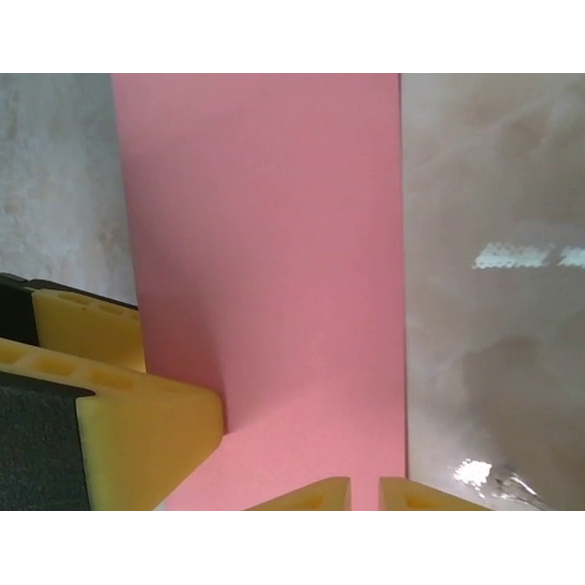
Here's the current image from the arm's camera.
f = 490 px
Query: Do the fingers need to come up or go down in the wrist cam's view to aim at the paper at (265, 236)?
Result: up
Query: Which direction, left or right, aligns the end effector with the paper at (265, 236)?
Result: left
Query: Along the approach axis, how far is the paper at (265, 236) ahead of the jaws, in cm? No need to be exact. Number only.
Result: 6
